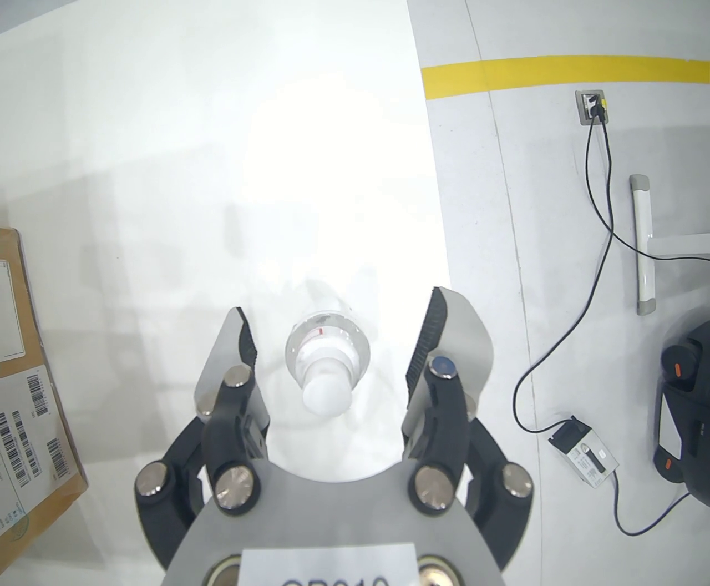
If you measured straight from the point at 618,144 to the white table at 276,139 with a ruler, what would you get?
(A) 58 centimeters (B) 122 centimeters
B
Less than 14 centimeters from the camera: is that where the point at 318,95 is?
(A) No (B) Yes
A
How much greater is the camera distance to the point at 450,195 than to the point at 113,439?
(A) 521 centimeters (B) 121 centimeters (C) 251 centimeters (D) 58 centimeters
D
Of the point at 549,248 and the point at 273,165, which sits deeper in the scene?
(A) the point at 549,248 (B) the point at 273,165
A
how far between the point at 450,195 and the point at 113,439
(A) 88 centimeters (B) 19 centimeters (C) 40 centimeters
A
